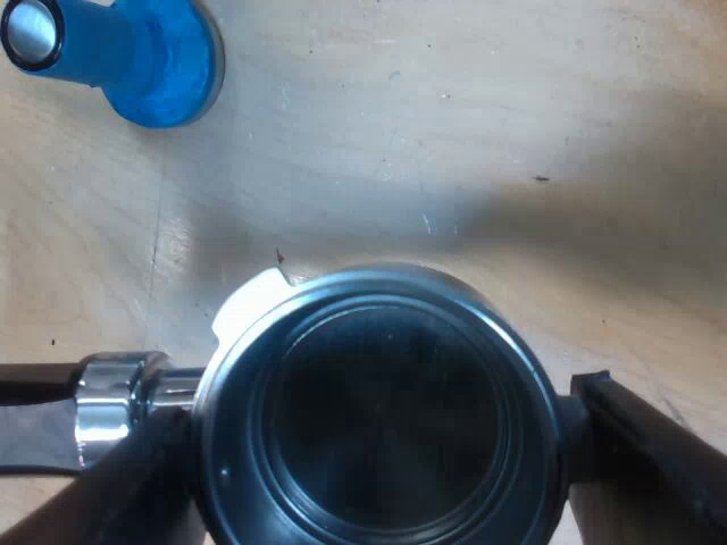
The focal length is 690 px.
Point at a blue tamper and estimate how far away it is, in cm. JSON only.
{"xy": [152, 53], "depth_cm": 24.1}
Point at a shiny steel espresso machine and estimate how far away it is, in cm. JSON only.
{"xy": [367, 405], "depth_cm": 11.8}
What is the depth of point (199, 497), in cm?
10.3
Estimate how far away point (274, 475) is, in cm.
11.7
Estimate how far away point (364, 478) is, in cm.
11.8
